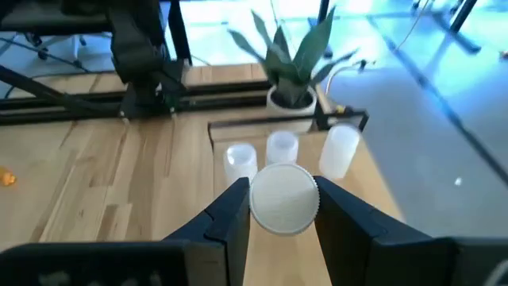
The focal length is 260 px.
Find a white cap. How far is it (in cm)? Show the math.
Position in the image: (284, 193)
Edges: (284, 164), (284, 234)
Apparent size = 234 - 164 = 70 px
Real size ~ 2.5 cm
Distance from the camera = focal length * real size / apparent size = 260 * 2.5 / 70 = 9.3 cm
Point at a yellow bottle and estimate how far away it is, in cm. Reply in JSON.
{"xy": [8, 178], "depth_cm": 45.3}
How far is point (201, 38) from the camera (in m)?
2.259
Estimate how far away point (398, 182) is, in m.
1.442
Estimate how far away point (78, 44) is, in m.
2.242
